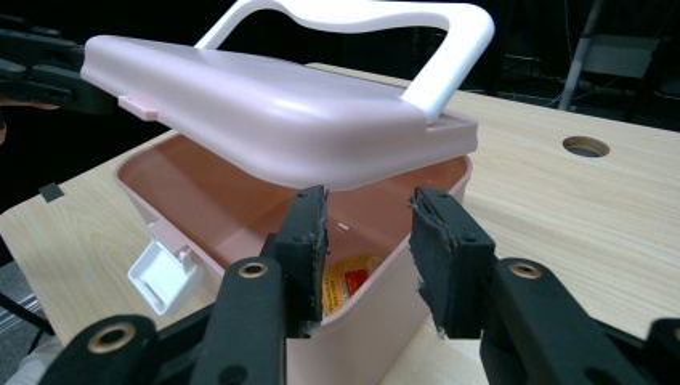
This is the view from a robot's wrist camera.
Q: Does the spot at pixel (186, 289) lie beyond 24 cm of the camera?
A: no
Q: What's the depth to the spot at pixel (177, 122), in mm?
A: 171
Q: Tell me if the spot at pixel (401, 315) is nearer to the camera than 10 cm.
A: no
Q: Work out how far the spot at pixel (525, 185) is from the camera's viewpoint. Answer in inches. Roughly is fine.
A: 15
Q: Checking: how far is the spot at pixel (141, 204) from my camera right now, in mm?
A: 215
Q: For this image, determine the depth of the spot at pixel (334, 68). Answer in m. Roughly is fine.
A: 0.73
